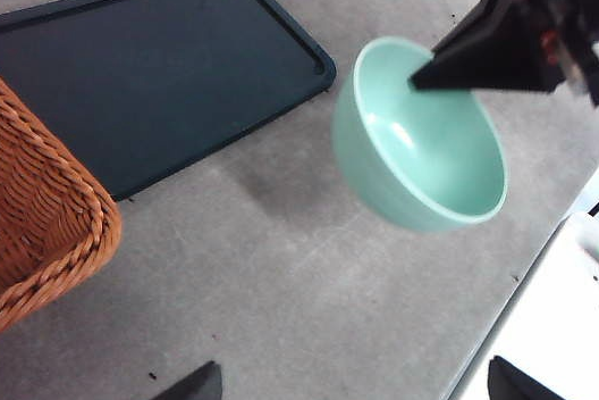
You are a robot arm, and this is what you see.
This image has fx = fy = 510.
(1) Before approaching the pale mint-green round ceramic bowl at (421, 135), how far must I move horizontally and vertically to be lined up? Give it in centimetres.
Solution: 4.5 to the right, 1.8 up
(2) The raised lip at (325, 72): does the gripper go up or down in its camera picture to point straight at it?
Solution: up
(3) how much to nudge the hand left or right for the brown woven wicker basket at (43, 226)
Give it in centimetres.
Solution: 17.8 to the left
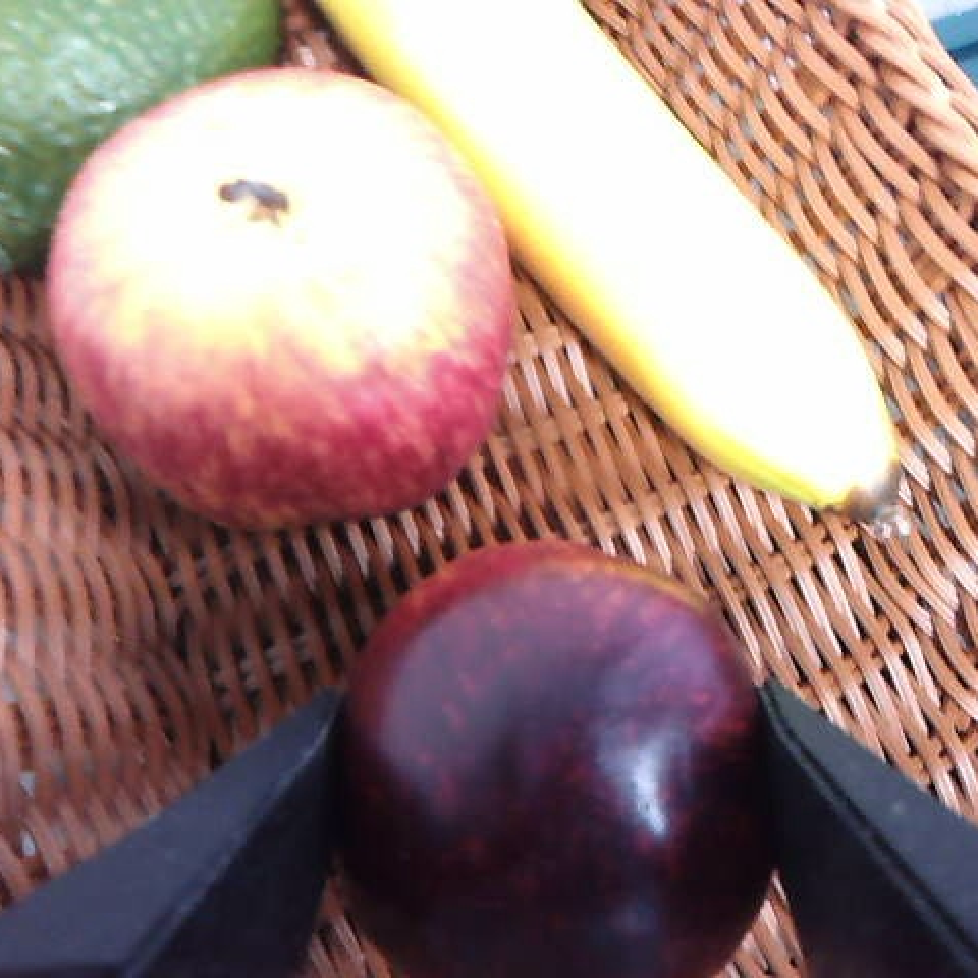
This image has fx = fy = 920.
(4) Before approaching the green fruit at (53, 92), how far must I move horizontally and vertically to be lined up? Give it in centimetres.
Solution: 8.4 to the left, 7.9 up
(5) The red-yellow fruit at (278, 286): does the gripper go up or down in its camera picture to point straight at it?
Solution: up
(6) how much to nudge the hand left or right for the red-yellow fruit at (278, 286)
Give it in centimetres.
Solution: 3.8 to the left
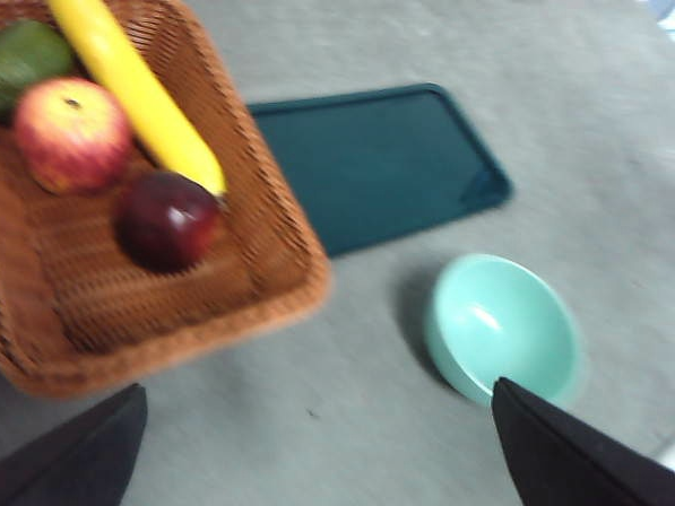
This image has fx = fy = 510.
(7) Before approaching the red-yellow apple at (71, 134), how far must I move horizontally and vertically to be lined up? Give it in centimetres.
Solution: 15.1 to the left, 4.0 up
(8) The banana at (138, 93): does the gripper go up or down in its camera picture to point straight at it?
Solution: up
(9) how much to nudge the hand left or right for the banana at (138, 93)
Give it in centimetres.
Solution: 13.0 to the left
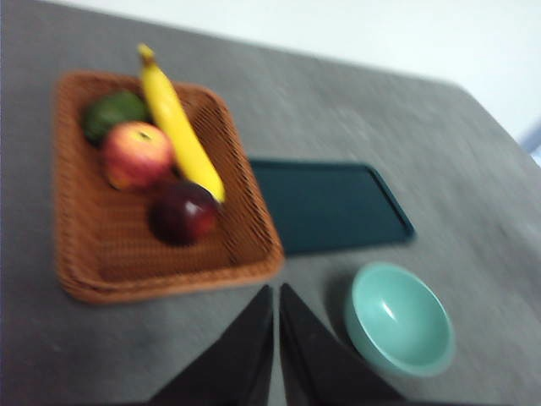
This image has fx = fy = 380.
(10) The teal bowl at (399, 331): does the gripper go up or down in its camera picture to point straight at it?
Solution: down
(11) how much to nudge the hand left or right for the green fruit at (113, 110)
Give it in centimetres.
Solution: 17.8 to the left
